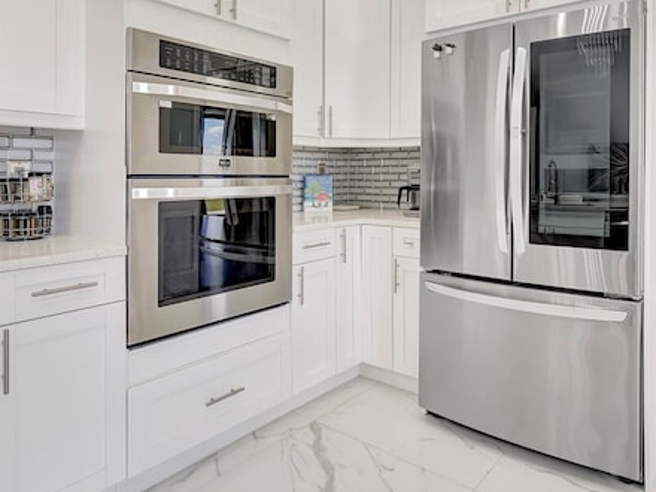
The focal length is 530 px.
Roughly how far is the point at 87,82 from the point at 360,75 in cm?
159

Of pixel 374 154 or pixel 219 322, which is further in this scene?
pixel 374 154

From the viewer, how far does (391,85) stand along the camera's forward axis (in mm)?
3121

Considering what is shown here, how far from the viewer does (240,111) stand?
90.0 inches

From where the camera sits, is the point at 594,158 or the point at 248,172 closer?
the point at 594,158

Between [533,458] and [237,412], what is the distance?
129 centimetres

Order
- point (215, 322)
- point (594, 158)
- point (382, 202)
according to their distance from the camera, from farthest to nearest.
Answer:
1. point (382, 202)
2. point (215, 322)
3. point (594, 158)

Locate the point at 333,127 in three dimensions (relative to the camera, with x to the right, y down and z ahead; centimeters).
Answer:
(4, -71, 316)

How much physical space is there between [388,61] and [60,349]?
230 cm

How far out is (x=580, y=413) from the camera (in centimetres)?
201

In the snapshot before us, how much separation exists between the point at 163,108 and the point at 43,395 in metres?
1.05

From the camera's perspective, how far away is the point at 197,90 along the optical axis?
210 centimetres

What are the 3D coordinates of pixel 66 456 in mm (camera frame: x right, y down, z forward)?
(-842, 683, 1824)

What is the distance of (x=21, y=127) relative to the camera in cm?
218

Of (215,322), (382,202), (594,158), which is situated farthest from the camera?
(382,202)

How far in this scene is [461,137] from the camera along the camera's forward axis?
229cm

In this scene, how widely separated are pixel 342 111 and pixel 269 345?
1470 mm

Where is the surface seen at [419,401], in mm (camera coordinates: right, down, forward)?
(457, 769, 2609)

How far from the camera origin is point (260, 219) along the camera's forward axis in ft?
7.93

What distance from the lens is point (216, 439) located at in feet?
7.80

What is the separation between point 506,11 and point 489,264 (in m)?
1.08

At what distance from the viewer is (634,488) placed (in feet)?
6.44

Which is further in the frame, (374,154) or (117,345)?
(374,154)
